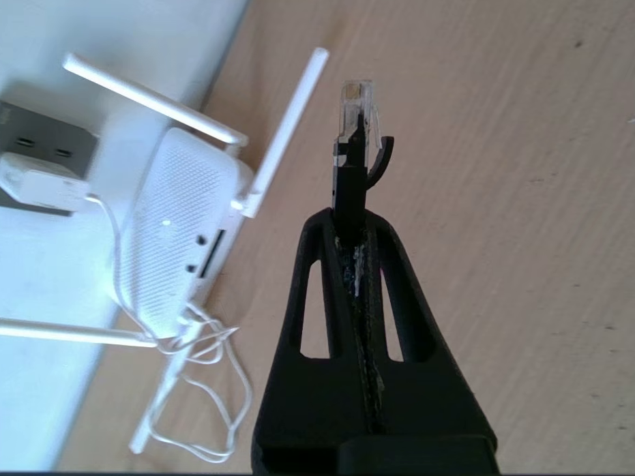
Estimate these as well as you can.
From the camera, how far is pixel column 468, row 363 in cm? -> 33.9cm
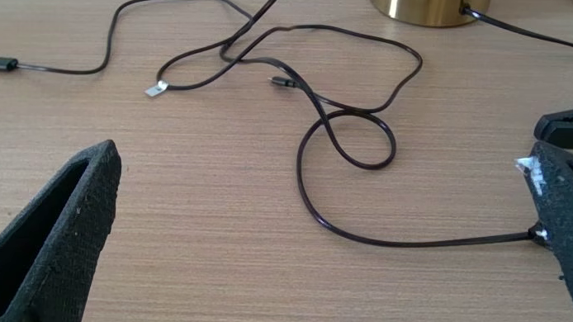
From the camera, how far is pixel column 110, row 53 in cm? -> 48.6cm
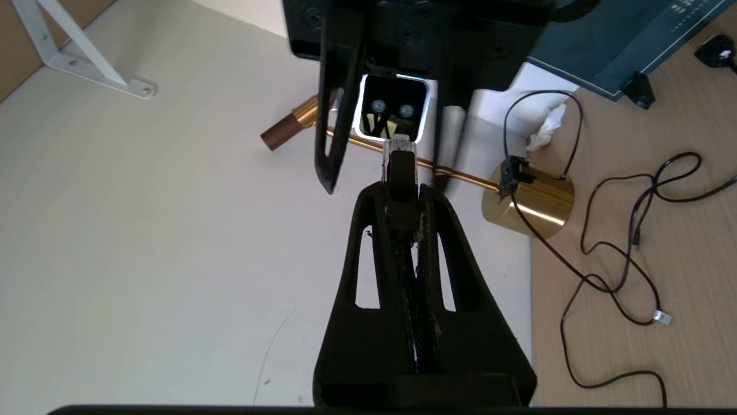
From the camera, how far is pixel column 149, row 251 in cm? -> 52.4cm
